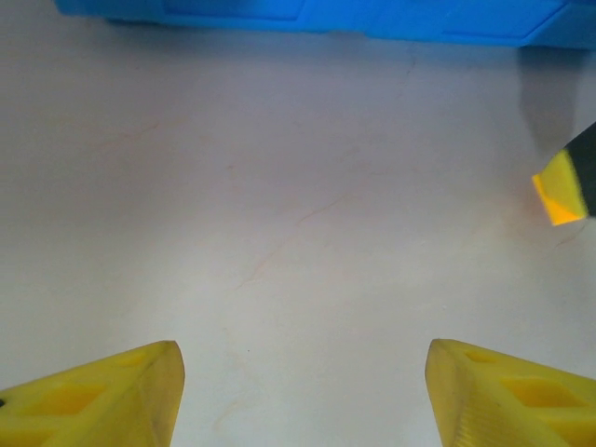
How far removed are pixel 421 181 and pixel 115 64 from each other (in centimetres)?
17.7

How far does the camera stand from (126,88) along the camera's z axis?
0.184 m

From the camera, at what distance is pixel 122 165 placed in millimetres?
173

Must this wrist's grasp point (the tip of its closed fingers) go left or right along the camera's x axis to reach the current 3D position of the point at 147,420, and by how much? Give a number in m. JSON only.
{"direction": "left", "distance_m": 0.033}

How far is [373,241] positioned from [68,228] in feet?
0.478

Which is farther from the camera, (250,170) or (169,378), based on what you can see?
(250,170)

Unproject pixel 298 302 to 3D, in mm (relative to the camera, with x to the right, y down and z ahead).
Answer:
(0, 38, 176)

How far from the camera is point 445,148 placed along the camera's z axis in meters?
0.226

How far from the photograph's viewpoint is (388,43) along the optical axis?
238 mm

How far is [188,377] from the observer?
155mm

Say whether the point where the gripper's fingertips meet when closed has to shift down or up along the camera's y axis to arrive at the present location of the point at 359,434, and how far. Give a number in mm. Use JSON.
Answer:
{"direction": "down", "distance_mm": 62}

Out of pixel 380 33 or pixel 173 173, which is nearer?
pixel 173 173

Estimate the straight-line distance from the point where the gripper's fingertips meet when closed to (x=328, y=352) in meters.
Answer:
0.085

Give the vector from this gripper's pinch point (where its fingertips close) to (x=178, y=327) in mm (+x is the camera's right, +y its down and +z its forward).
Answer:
(-54, 11, 66)

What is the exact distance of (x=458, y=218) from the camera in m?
0.214

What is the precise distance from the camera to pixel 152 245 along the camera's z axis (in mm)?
166

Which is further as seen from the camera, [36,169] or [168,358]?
[36,169]

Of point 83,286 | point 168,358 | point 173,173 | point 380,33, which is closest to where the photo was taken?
point 168,358

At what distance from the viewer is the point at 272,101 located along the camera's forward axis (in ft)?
0.666

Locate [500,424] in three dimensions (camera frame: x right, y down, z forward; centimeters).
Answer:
(3.4, 3.4, 6.1)

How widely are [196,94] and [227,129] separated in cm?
2.6

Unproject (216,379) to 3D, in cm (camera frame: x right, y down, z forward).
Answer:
(-3.6, 6.8, 15.8)

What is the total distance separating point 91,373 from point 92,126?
0.138 metres

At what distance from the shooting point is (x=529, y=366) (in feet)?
0.243

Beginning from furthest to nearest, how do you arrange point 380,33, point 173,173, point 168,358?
point 380,33
point 173,173
point 168,358

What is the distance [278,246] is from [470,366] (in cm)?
11.8

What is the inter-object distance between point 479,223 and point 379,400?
11.7cm
